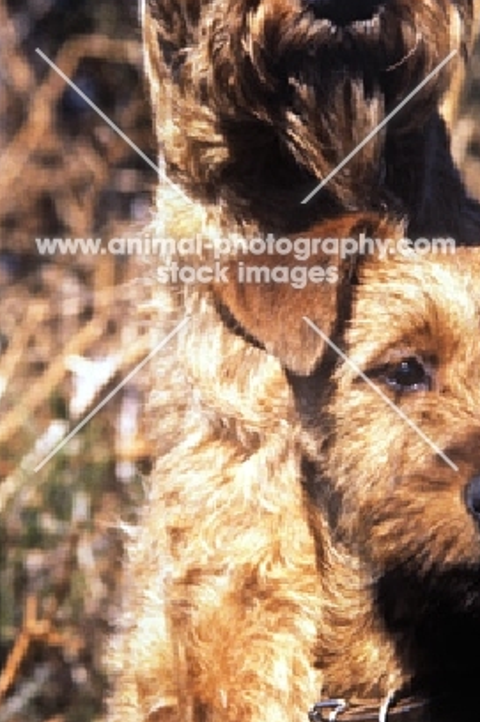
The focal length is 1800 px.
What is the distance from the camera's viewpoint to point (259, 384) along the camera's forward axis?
9.33 feet

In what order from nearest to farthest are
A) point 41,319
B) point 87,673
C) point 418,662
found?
point 418,662 < point 87,673 < point 41,319

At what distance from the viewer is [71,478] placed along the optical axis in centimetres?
515

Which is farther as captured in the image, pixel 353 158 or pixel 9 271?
pixel 9 271

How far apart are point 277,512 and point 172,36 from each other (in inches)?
34.6

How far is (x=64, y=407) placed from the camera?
5.72 meters

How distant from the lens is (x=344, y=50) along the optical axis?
2.70m

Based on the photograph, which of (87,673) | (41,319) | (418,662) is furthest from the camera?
(41,319)

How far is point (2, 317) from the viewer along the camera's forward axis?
6189 mm

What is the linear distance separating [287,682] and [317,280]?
64 centimetres

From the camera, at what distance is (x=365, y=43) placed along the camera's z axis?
270cm

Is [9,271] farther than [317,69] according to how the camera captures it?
Yes

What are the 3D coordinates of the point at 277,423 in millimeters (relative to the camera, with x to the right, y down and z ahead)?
(58, 97, 2820)

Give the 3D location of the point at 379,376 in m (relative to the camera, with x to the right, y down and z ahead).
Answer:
(0.20, 0.02, 2.59)

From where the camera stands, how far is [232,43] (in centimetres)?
281

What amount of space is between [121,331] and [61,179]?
882 mm

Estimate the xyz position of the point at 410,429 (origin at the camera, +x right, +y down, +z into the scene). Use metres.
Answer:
(0.23, 0.09, 2.49)

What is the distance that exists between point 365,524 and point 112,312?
11.0ft

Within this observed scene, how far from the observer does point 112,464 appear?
17.0 ft

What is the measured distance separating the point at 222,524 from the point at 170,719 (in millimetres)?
375

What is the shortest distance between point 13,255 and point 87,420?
2.05 meters

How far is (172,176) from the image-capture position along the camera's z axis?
3153 millimetres

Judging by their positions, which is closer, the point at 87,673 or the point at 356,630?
the point at 356,630
